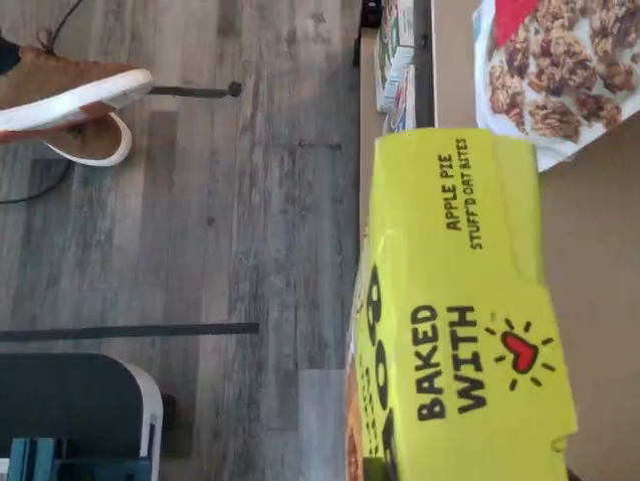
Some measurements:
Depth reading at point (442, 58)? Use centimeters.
39.0
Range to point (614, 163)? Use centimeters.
37.7
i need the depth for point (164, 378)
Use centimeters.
102.4
